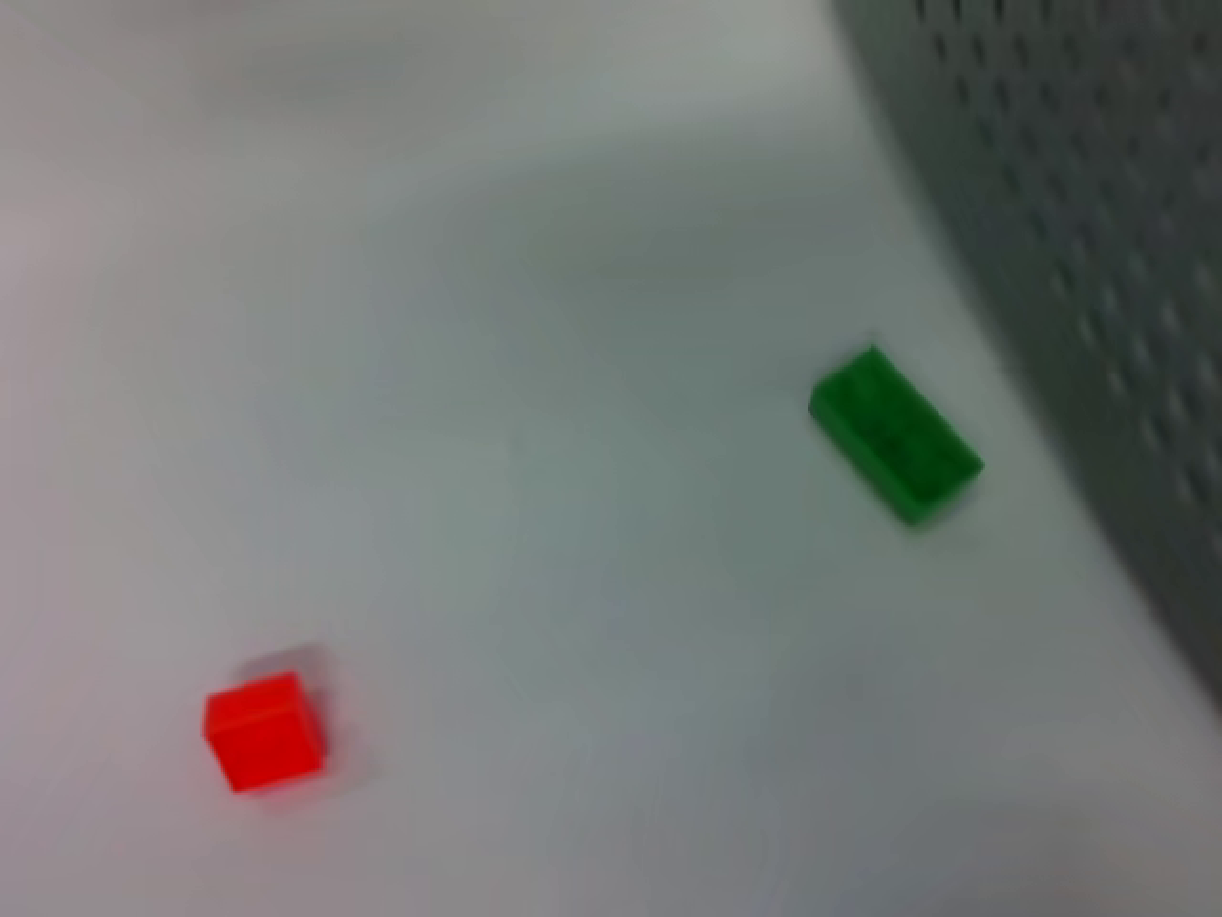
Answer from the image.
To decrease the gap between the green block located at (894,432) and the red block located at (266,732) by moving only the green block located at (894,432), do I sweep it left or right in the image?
left
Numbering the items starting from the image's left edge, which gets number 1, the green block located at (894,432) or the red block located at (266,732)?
the red block
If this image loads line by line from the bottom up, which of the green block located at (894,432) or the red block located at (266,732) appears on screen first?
the red block
